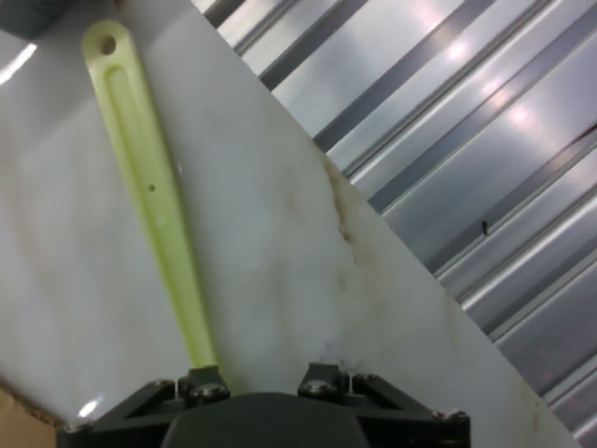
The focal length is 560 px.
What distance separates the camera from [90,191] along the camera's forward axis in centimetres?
27.9

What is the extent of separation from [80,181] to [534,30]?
227 mm

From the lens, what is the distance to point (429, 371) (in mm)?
275

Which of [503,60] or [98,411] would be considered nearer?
[503,60]

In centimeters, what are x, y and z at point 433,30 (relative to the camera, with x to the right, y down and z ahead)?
(6.2, -9.0, 26.4)

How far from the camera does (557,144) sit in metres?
0.264

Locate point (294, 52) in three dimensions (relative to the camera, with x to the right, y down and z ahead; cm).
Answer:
(-0.2, -8.2, 26.8)

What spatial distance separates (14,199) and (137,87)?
0.087m

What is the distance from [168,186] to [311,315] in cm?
9.4

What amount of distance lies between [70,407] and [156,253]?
95 mm

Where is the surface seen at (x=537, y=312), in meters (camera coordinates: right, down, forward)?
(0.112, 0.042, 0.271)

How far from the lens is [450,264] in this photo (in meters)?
0.271

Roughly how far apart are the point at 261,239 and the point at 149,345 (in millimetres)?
79

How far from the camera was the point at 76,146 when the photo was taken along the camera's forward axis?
10.93 inches

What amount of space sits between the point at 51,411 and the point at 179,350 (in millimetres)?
76

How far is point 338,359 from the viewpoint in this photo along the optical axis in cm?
27.7

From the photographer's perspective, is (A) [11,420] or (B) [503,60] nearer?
(B) [503,60]

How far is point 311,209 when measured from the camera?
0.894 ft

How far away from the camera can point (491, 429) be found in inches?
10.82

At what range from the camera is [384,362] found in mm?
276
